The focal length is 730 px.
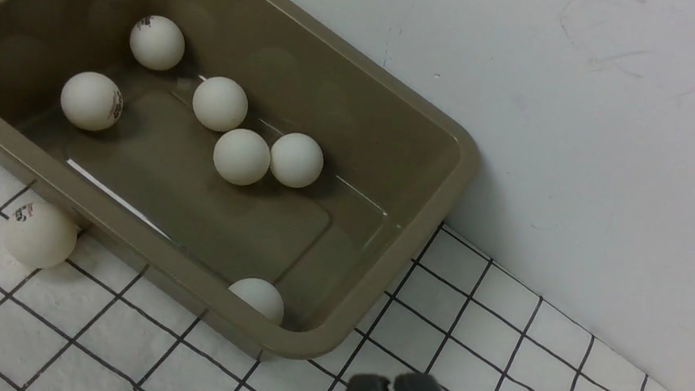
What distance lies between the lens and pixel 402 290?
529 millimetres

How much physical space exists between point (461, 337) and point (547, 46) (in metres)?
0.21

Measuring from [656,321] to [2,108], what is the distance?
47.4 cm

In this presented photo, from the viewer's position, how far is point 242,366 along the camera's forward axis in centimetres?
45.8

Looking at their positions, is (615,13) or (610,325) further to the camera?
(610,325)

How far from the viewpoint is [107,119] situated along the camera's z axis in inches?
20.74

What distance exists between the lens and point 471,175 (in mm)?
493

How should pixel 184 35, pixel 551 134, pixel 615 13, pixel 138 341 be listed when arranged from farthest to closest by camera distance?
pixel 184 35
pixel 551 134
pixel 138 341
pixel 615 13

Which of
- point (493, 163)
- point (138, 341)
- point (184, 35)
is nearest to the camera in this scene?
point (138, 341)

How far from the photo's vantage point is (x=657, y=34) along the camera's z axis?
0.41m

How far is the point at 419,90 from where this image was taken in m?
0.53

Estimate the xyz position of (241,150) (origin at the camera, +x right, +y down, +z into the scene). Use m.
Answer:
(-0.074, -0.031, 0.515)

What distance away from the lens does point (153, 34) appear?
1.839 feet

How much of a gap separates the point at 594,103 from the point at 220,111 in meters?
0.26

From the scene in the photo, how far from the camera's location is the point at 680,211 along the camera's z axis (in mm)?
457

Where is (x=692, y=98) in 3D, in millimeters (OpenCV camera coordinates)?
(195, -54, 414)

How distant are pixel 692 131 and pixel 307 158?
253 mm

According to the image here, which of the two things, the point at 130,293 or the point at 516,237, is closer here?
the point at 130,293

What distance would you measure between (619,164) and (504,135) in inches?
3.11

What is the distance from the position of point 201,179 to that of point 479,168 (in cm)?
19.9

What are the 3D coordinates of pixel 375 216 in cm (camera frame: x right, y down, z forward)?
(2.1, 1.6, 56.2)

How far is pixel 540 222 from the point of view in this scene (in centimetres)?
52.7

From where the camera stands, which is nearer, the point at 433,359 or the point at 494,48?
the point at 494,48
